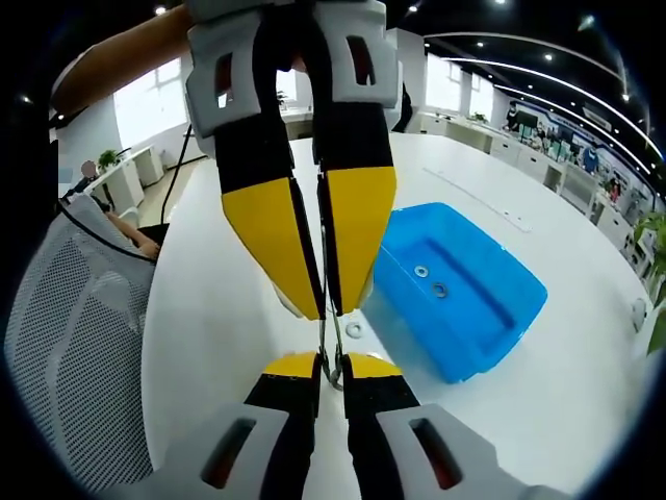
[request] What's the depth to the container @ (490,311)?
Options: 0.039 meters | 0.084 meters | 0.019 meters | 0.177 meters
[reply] 0.177 meters
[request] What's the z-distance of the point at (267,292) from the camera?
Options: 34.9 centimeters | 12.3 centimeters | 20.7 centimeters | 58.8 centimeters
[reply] 20.7 centimeters
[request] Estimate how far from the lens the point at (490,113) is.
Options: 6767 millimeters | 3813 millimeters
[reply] 3813 millimeters
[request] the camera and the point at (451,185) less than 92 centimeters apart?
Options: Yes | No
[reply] Yes
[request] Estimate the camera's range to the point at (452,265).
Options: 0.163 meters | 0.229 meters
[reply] 0.229 meters
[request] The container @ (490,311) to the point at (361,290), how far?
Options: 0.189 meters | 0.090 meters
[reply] 0.189 meters
